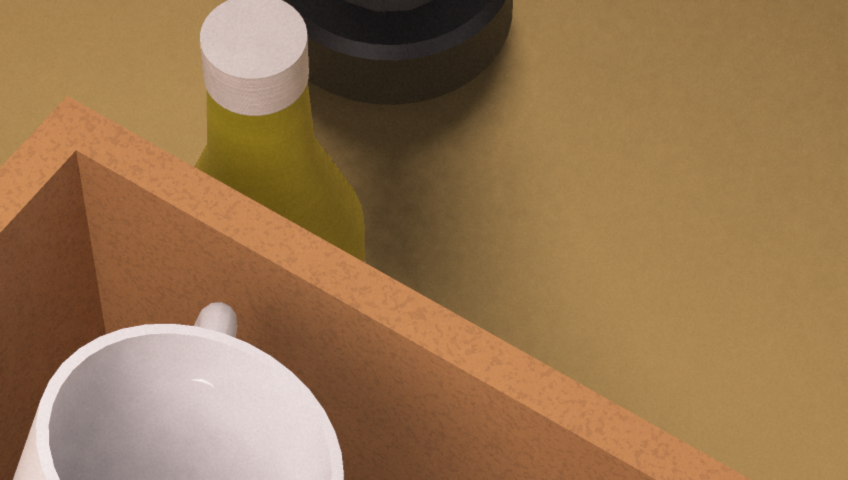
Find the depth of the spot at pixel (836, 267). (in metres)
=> 1.010 m
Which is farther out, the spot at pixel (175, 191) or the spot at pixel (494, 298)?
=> the spot at pixel (494, 298)
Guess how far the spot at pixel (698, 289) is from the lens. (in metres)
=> 1.004 m
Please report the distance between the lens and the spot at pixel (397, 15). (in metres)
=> 1.030 m
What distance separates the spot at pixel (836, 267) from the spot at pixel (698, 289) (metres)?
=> 0.052 m
